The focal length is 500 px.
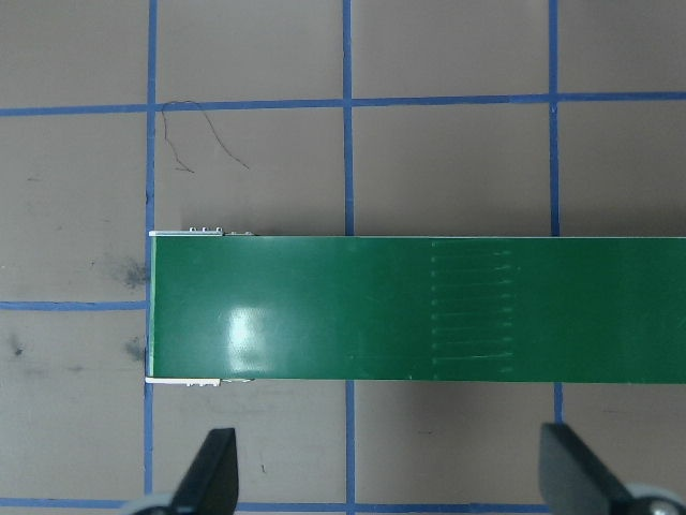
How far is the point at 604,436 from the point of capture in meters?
0.57

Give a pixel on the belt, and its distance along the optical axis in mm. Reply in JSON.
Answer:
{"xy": [430, 307], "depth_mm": 512}

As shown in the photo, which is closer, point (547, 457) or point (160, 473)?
point (547, 457)

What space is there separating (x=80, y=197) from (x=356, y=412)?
0.42 metres

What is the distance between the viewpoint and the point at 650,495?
1.806ft

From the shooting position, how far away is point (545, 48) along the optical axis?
0.59m

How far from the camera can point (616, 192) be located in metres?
0.58

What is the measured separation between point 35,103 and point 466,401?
63.8 centimetres

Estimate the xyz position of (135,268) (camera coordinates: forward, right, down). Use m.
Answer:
(0.599, -0.258, 0.017)

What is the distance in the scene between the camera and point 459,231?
0.58m

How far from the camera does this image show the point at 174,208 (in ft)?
1.97

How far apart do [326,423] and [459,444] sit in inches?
6.14

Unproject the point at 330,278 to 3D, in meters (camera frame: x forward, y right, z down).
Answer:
(0.518, -0.019, 0.025)

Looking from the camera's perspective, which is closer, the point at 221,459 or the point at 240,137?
the point at 221,459

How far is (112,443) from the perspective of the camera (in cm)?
59.1

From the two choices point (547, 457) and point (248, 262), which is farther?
point (248, 262)

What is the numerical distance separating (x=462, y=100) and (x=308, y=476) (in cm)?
48.1

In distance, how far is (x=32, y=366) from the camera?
0.60m
